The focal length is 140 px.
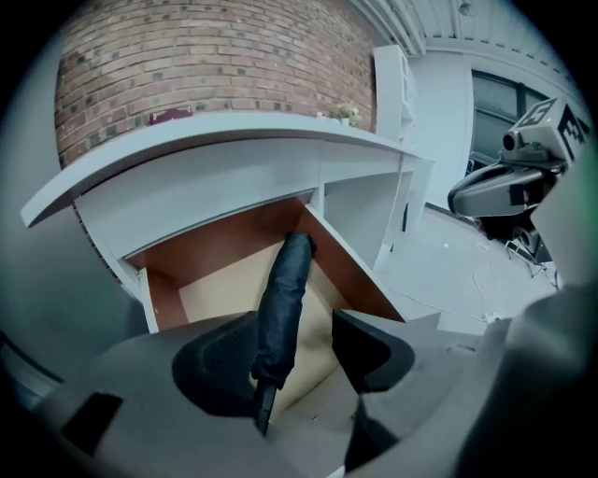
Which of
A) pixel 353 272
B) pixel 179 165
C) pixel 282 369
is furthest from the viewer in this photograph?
pixel 353 272

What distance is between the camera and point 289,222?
0.874 ft

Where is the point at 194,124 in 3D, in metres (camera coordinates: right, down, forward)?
(-0.066, -0.073, 0.062)

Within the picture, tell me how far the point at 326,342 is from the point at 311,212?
231 millimetres

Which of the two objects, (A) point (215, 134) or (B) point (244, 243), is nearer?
(A) point (215, 134)

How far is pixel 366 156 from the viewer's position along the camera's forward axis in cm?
30.3

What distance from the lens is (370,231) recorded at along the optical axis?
0.731 m

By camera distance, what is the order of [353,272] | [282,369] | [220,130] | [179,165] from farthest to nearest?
[353,272] → [282,369] → [179,165] → [220,130]

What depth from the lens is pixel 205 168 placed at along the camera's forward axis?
11.6cm

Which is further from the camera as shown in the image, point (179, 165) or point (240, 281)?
point (240, 281)

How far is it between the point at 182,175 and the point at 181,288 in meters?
0.200

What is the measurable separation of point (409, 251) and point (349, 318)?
1309 mm

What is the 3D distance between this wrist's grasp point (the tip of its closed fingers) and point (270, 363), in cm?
11.4

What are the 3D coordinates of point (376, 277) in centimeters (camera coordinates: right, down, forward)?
(11.8, 5.8, 19.9)

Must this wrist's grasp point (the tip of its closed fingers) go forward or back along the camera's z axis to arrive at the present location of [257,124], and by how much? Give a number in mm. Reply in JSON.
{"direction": "back", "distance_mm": 24}

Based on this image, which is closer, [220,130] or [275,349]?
[220,130]

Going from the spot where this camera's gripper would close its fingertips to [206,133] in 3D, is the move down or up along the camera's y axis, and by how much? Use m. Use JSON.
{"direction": "up", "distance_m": 0.123}

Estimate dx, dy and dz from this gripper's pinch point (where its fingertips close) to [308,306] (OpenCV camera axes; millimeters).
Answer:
(9, 67, 132)

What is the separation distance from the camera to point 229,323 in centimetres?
6.8

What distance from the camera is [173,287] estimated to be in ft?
0.592

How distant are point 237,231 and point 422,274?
3.857 feet

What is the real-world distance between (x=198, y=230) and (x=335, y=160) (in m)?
0.251

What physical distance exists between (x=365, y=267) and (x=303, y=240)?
11.5 centimetres

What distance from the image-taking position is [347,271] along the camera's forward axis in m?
0.231

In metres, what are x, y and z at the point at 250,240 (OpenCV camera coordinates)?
(-0.083, 0.000, 0.236)

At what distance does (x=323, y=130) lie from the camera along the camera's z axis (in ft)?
0.401

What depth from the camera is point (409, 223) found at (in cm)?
123.4
